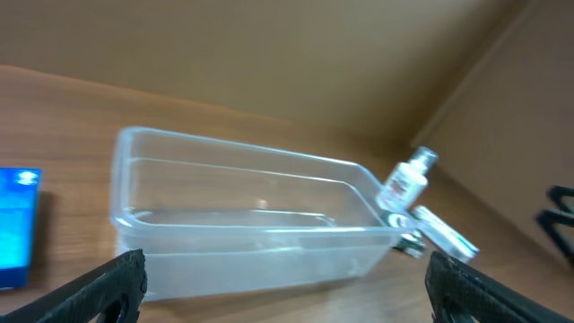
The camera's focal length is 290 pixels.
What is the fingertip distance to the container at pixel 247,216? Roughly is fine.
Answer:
12 in
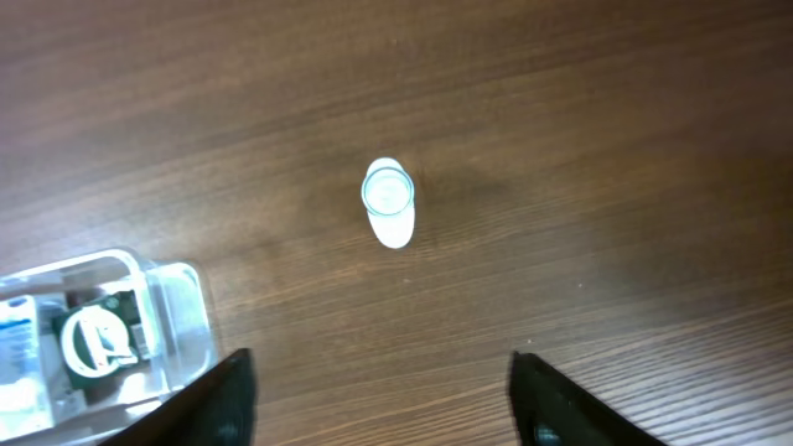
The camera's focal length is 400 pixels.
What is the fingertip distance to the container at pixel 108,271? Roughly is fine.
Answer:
15 in
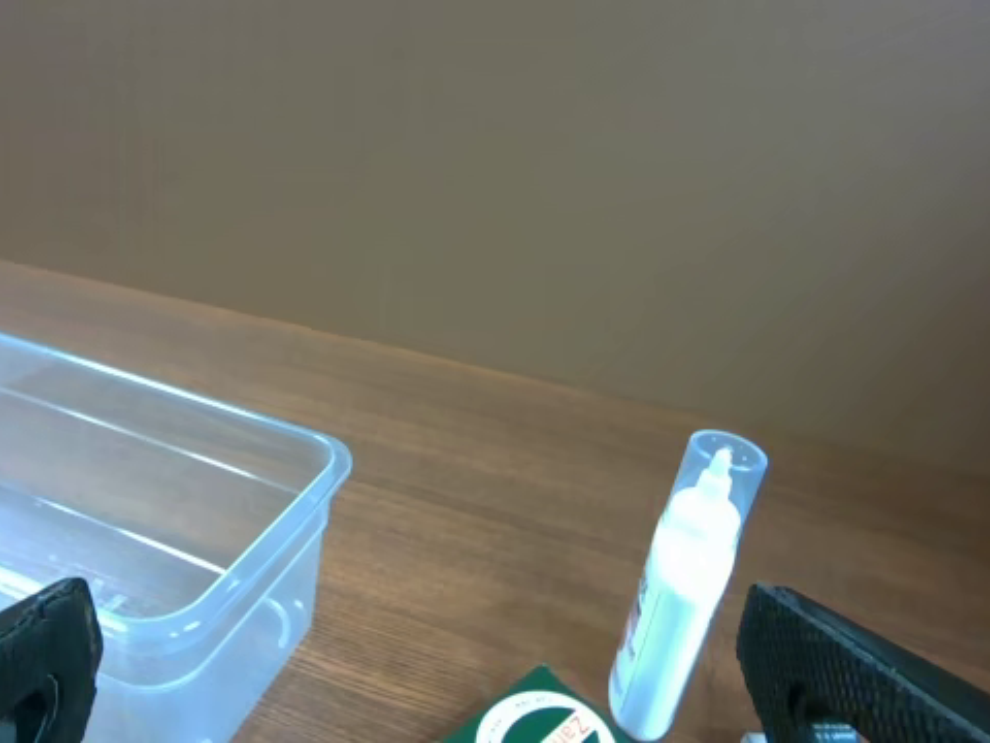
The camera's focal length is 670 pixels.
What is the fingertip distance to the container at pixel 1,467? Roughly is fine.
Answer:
16 in
